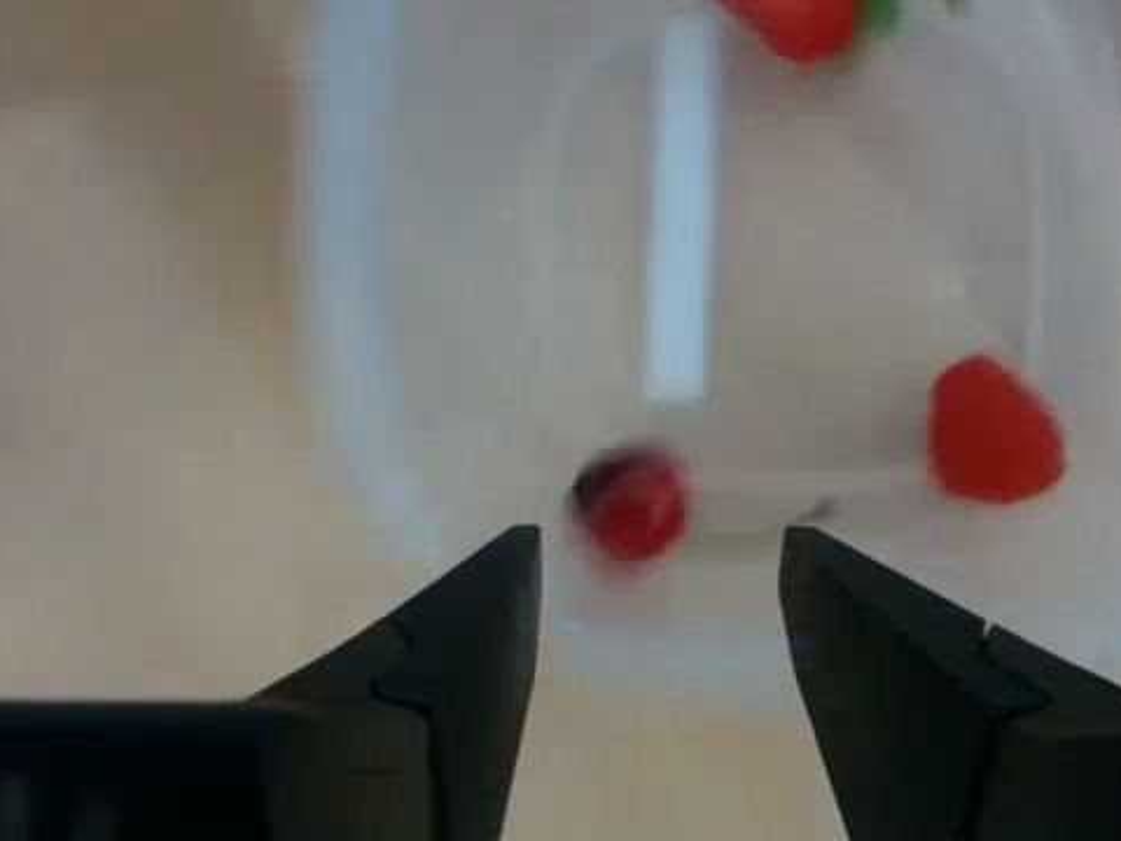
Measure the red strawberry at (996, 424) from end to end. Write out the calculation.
Physical size ≈ 2.8 cm
Edges: (996, 360), (996, 503)
Size in pixels = 503 − 360 = 143 px
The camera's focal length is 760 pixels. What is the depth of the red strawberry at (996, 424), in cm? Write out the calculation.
Distance from the camera = focal length × physical size ÷ size in pixels = 760 × 2.8 ÷ 143 = 14.9 cm
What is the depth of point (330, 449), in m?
0.168
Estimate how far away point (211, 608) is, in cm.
16.8
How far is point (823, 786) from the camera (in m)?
0.153
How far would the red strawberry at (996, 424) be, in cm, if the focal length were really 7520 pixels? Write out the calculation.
Distance from the camera = focal length × physical size ÷ size in pixels = 7520 × 2.8 ÷ 143 = 147.2 cm
